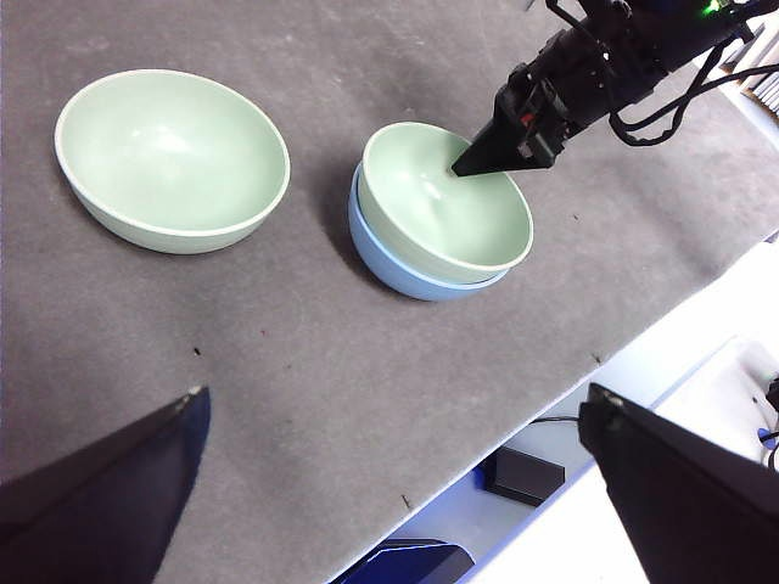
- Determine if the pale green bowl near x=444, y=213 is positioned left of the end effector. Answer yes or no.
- No.
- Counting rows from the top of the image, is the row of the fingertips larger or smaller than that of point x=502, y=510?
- The row number is smaller for the fingertips.
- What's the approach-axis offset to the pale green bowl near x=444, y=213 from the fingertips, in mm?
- 348 mm more.
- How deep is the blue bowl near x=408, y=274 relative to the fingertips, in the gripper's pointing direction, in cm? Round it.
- Roughly 24 cm ahead of the tips.
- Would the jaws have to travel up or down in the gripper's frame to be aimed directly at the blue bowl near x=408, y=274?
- Go down.
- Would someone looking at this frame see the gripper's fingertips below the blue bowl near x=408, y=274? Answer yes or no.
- Yes.
